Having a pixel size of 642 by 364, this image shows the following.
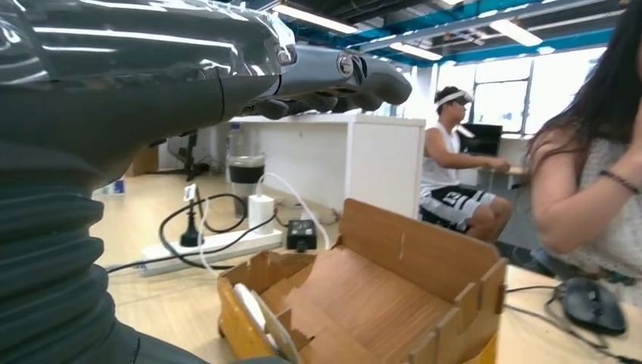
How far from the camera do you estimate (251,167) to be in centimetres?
69.2

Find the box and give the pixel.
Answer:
[394, 284]
